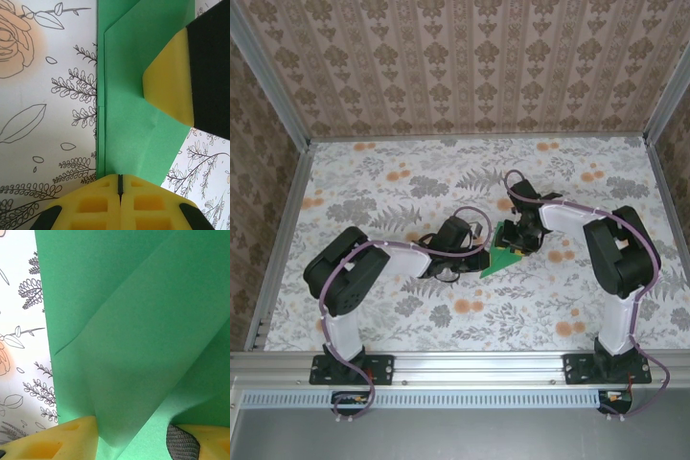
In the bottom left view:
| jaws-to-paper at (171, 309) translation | 1 cm right, then 5 cm up, then 1 cm back |
